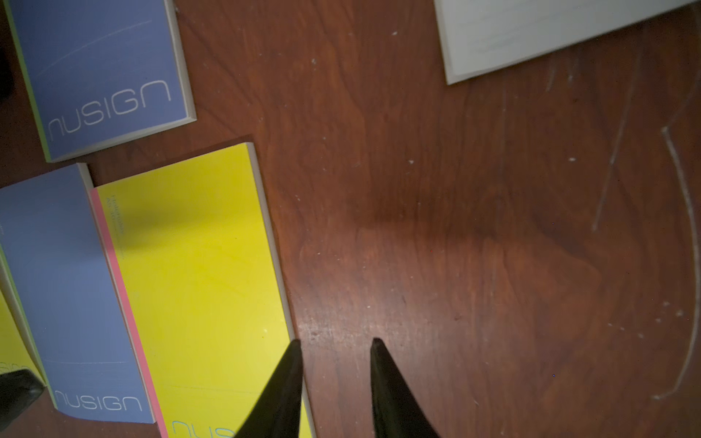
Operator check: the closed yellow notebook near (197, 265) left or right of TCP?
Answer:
I'm going with left.
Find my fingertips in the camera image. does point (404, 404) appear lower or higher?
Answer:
Point (404, 404) is lower in the camera image.
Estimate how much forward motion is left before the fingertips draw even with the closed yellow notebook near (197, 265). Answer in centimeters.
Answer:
7.5 cm ahead.
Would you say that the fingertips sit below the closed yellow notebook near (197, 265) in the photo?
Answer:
Yes.
